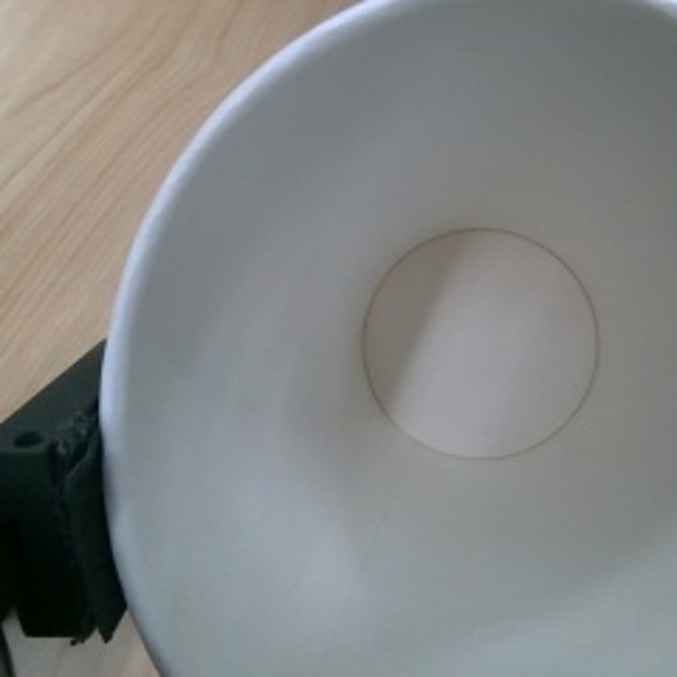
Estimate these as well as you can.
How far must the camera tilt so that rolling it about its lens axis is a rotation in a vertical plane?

77°

